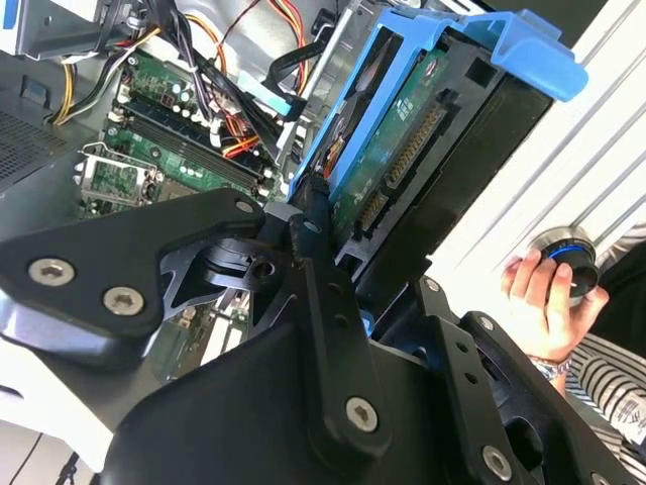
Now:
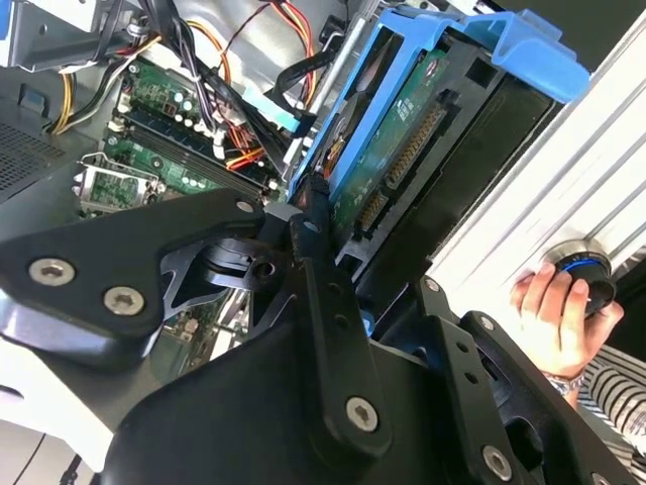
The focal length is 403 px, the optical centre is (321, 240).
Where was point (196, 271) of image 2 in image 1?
on the gripper
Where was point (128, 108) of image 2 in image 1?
[128, 99]
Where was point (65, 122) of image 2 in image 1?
[66, 113]
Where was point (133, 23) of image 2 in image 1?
[133, 16]
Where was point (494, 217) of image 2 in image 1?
[482, 206]
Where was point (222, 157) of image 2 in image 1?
[218, 145]
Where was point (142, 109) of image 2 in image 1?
[141, 100]
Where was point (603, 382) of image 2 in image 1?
[592, 372]
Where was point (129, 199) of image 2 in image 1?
[129, 188]
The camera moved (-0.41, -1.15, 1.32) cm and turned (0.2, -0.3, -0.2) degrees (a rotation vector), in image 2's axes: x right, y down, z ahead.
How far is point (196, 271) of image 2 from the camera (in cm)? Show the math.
Match in image 1: it moves with the camera, so can't triangulate
Depth by eye ≈ 10.3 cm
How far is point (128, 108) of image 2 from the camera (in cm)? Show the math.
Match in image 1: (128, 99)
Lens distortion: small
With the camera's turn undone = (128, 99) rotated by (-0.2, 0.3, 0.2) degrees = (131, 100)
Shift in y = 100 - 108 = -8 px, too small to triangulate
Depth by eye ≈ 33.7 cm
